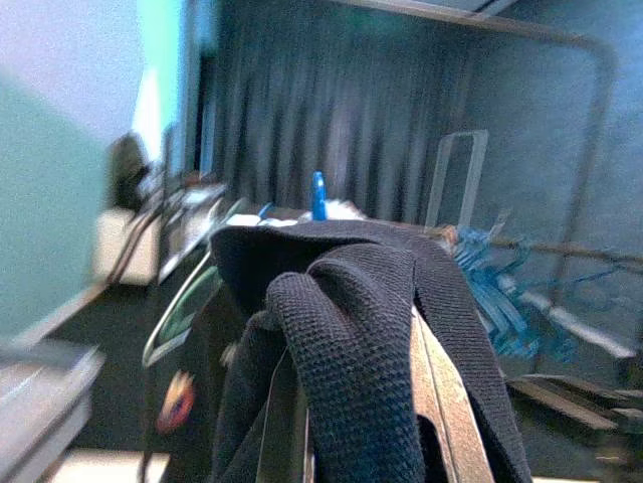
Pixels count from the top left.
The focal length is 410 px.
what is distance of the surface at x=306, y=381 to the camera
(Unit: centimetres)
7
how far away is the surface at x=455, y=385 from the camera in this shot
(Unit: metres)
0.07
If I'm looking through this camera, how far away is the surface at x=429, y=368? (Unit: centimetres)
7
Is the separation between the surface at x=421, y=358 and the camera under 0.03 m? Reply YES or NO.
NO
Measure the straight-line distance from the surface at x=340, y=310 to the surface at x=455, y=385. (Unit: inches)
1
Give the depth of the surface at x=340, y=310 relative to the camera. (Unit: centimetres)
8
